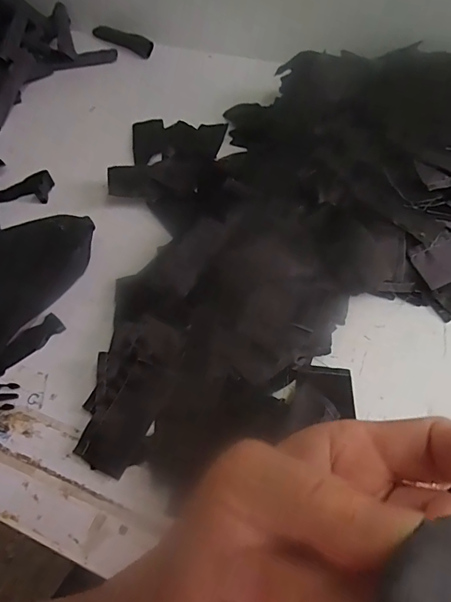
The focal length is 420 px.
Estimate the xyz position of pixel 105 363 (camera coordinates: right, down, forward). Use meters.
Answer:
(-0.125, 0.065, 0.439)

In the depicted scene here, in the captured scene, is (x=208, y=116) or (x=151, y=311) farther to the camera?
(x=208, y=116)

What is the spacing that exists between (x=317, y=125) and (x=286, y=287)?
25.9 cm

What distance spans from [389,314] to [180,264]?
25.0cm

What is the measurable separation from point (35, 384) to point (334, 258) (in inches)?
13.97

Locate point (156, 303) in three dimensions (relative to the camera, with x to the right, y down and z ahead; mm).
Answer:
(-77, 2, 469)

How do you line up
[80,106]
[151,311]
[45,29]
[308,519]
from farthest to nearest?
[45,29] > [80,106] > [151,311] > [308,519]

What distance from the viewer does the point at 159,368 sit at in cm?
42.6

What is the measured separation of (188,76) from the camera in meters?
0.864

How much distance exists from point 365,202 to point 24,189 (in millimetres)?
484

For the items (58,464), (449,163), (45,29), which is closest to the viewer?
(58,464)

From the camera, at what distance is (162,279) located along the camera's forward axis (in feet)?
1.607

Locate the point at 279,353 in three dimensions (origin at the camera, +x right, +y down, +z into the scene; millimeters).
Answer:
(56, 54, 437)

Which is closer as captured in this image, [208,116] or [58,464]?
[58,464]

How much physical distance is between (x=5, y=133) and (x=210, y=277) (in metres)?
0.538

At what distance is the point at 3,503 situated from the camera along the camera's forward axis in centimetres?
38.8

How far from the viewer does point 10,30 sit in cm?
84.1

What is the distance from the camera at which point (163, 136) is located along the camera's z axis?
688 mm

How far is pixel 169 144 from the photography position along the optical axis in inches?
26.38

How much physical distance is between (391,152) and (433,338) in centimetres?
24.5

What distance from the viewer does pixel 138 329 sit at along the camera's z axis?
0.452 metres

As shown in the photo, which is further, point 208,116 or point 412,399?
point 208,116

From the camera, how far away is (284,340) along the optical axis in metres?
0.442
